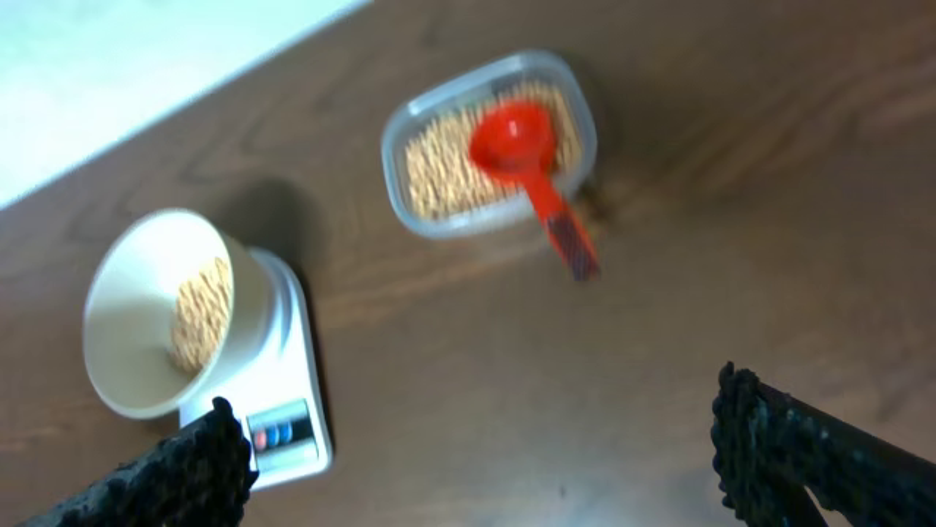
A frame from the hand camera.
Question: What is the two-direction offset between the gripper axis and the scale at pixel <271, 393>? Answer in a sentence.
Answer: The gripper should go 0.175 m to the left and 0.213 m down.

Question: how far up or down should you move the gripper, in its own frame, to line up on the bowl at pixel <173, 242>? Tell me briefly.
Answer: The gripper should go 0.092 m down.

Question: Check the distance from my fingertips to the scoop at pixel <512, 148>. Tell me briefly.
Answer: Close to 0.292 m.

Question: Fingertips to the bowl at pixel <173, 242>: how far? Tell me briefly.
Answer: About 0.429 m from the bowl at pixel <173, 242>.

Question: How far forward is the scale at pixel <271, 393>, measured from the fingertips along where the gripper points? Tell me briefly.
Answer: I'd say 0.265 m.

